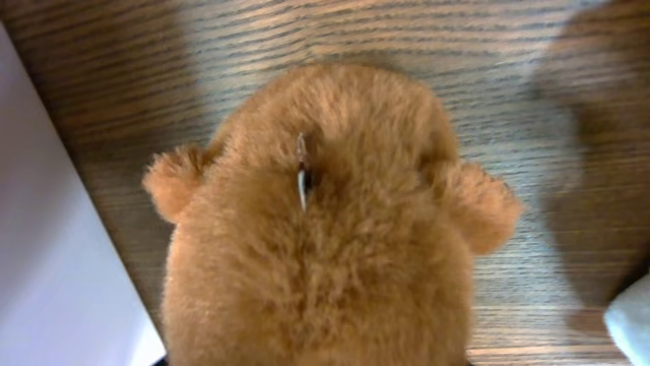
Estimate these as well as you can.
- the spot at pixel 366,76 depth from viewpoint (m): 0.096
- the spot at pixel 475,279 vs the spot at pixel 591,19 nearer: spot at pixel 591,19
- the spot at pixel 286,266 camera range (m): 0.070
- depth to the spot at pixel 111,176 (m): 0.125
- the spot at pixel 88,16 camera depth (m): 0.101
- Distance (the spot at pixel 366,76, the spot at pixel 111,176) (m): 0.102
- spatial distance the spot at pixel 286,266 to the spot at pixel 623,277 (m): 0.129
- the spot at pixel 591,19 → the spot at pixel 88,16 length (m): 0.145
